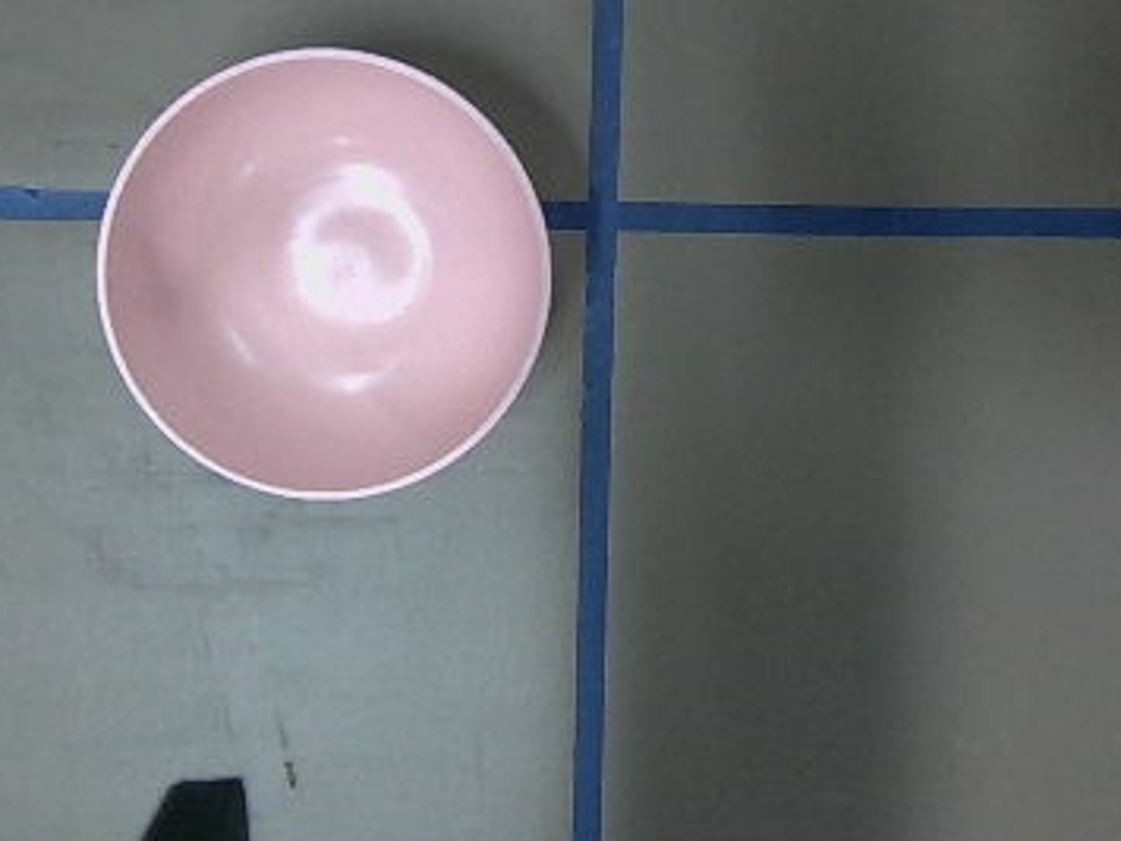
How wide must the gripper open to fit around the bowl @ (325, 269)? about 13.5 cm
